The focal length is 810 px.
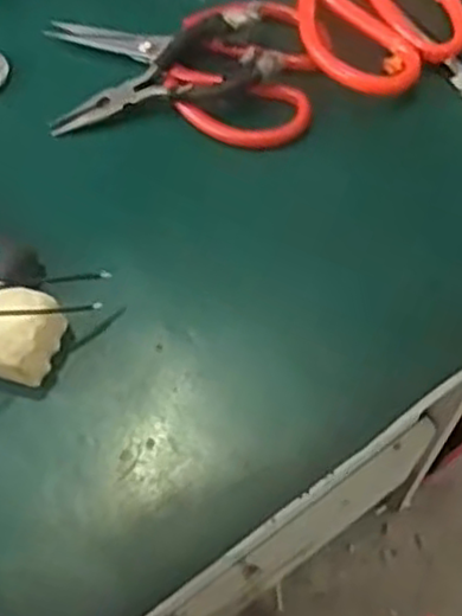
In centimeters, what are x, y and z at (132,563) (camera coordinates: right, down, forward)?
(-4.4, 11.5, 36.2)

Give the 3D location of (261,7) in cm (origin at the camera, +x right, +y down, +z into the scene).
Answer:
(1.8, -16.8, 46.9)

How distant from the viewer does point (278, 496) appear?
37.5 cm

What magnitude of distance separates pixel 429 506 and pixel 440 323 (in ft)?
2.349

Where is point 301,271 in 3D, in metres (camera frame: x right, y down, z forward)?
(0.040, -0.020, 0.454)

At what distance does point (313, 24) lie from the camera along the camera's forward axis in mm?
470

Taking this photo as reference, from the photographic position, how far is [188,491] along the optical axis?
1.229 ft

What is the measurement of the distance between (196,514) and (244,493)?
25 mm

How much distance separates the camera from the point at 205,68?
47.3cm

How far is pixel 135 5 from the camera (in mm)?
515

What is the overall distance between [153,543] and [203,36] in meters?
0.279

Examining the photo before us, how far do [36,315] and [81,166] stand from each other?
0.371ft

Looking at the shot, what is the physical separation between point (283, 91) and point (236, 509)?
228mm

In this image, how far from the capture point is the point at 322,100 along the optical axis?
1.546ft

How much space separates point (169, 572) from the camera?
0.361 m

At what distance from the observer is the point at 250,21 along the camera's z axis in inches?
18.42

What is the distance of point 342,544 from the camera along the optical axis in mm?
1046

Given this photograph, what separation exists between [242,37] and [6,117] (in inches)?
5.52
